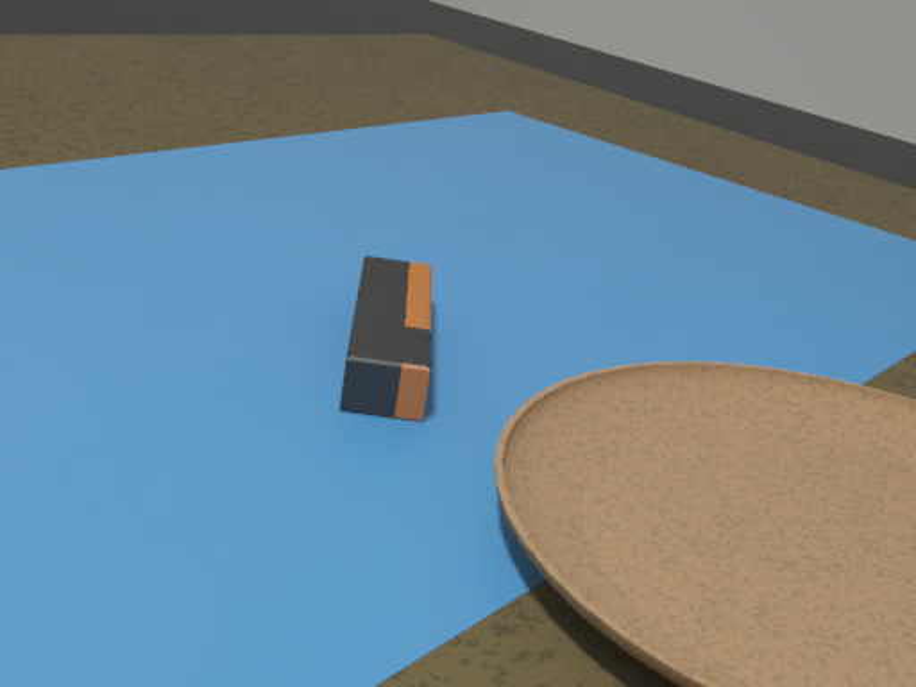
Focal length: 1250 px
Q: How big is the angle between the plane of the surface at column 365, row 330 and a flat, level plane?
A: 0°
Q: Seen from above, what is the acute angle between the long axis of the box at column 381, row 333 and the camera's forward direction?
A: 4°
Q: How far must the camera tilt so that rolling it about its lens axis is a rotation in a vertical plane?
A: 22°
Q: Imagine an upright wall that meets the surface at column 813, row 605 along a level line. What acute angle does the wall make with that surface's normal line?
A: 0°
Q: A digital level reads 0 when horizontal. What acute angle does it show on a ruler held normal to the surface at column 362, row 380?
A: 0°
